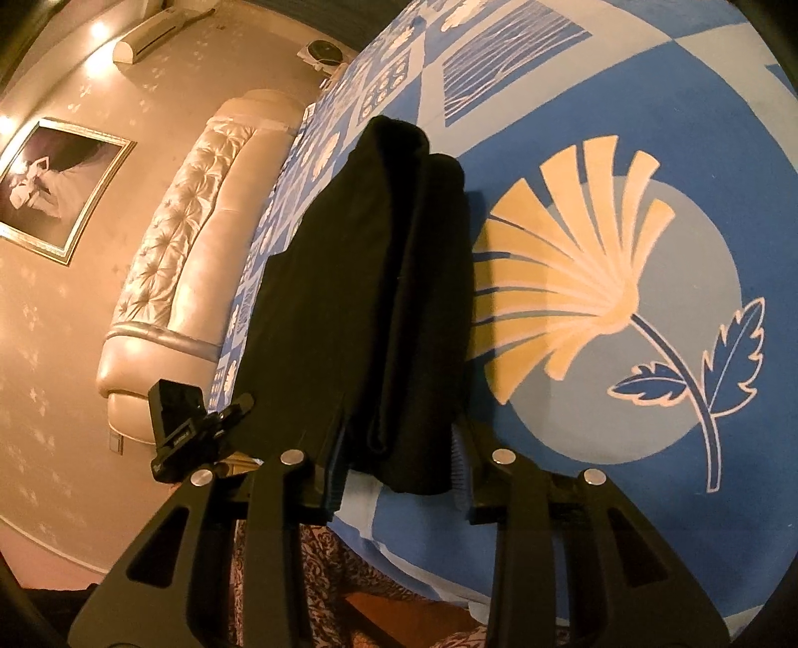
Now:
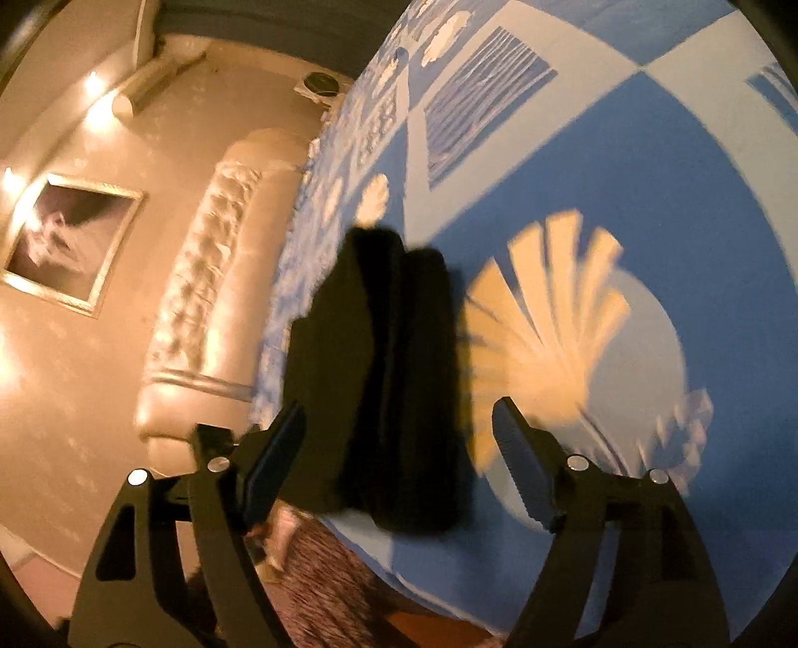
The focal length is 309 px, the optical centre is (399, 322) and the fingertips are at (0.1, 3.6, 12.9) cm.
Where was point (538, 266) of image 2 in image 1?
[575, 182]
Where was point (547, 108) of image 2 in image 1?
[582, 59]
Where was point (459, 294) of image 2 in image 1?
[479, 214]
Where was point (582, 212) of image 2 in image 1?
[622, 137]
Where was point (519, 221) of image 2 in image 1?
[552, 147]
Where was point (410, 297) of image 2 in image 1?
[430, 202]
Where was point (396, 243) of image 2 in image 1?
[423, 143]
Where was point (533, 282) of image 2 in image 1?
[570, 196]
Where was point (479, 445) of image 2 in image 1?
[502, 369]
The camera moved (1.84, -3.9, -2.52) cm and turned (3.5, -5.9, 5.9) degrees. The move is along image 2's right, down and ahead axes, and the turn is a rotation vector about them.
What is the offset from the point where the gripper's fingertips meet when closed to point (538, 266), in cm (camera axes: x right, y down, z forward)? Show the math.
Same point in image 1: (575, 182)
Lens distortion: too large to triangulate
Depth by eye ≈ 13.3 cm
Right of the camera ≈ 6.5 cm
Down from the camera ≈ -2.6 cm
Offset = (right, down, depth) - fingertips = (6.5, -2.6, 13.3) - (0.1, 3.6, 12.9) = (6.4, -6.2, 0.4) cm
If I closed now, would that point be between the fingertips? no
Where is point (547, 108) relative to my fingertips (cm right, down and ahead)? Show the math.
Same point in image 1: (582, 59)
Lens distortion: too large to triangulate
Depth by eye ≈ 13.4 cm
Right of the camera ≈ 8.8 cm
Down from the camera ≈ -12.7 cm
Offset = (right, down, depth) - fingertips = (8.8, -12.7, 13.4) - (0.1, 3.6, 12.9) = (8.7, -16.3, 0.5) cm
If I closed now, would that point be between the fingertips? no
